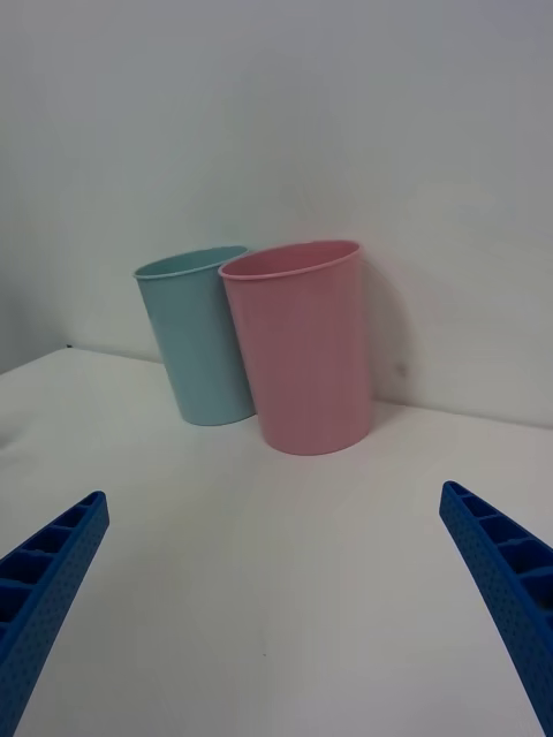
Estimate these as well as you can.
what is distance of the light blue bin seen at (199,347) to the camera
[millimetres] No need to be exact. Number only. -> 593
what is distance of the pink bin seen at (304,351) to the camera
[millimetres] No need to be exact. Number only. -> 483
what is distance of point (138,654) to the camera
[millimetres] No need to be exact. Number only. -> 345
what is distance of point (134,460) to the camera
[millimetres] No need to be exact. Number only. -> 601
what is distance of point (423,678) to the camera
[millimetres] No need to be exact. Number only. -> 292
